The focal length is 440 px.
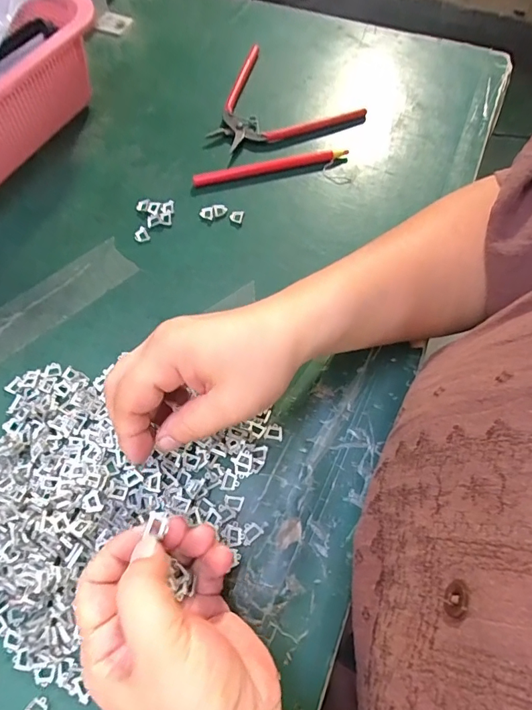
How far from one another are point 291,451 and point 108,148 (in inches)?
12.96

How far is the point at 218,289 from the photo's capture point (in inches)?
14.18

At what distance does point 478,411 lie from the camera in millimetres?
192

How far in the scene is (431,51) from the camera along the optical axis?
1.529 feet

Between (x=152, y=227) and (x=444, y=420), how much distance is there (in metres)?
0.287

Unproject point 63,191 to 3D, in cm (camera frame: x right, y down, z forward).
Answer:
(-17.9, -14.4, 40.1)

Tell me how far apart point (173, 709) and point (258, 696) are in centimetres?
4.1

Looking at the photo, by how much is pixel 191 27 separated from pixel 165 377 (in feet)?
1.454

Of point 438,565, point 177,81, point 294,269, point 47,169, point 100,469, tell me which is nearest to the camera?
point 438,565

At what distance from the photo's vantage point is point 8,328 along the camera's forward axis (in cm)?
34.8

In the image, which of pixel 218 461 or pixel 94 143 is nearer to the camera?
pixel 218 461

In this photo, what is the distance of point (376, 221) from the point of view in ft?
1.256

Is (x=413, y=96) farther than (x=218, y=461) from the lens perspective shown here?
Yes

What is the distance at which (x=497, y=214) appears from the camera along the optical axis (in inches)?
10.43

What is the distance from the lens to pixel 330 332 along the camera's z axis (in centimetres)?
24.2

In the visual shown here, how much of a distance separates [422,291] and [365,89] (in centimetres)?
28.3

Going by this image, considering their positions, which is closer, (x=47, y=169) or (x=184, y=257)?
(x=184, y=257)

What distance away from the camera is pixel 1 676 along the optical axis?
25.1 centimetres

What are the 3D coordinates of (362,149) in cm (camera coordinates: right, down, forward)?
(8.9, -18.8, 40.9)

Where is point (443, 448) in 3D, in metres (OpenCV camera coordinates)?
(0.081, 0.043, 0.197)

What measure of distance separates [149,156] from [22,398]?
0.246 m

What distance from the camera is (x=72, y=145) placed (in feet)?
1.390

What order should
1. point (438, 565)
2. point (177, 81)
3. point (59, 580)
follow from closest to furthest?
point (438, 565), point (59, 580), point (177, 81)
